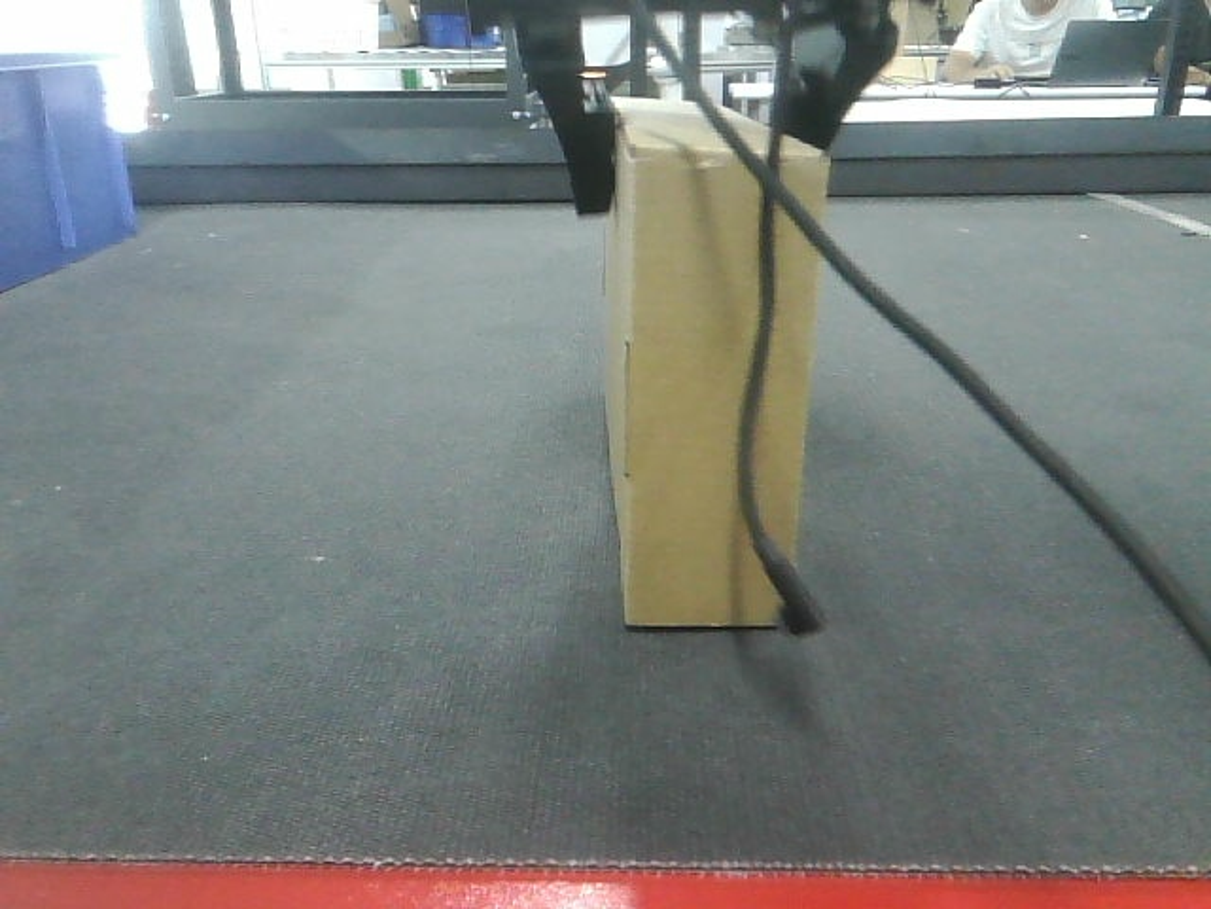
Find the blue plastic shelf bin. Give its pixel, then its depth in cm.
(67, 182), 79.9 cm
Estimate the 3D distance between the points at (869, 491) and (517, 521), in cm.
15.4
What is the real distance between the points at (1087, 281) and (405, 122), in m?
1.402
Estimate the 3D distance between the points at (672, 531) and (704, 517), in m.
0.011
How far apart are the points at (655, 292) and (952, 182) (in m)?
0.872
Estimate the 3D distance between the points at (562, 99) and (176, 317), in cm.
48.5
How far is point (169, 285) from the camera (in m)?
0.790
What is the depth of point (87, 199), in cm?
83.4
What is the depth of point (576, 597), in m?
0.338
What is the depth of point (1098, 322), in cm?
62.9
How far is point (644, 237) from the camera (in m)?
0.258
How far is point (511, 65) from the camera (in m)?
0.318
